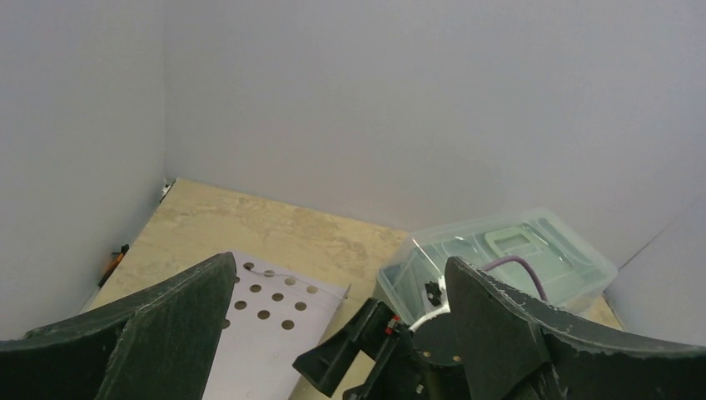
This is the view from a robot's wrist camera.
Pixel (25, 140) is at a depth of 15 in.
The nearer to the camera, of pixel (584, 293) and pixel (310, 134), is pixel (584, 293).
The 3D distance between pixel (589, 342) and pixel (25, 140) comes to 20 in.
The z-distance from the camera to pixel (296, 18) is 24 in.
Pixel (171, 102) appears at a camera distance of 28 in.
The distance separating pixel (310, 134) and pixel (171, 102) is roughly 11 in.
Measured from the camera, the closer of pixel (589, 342) and pixel (456, 52) is pixel (589, 342).
The vector from pixel (584, 293) to pixel (456, 52) has a length of 19 in.
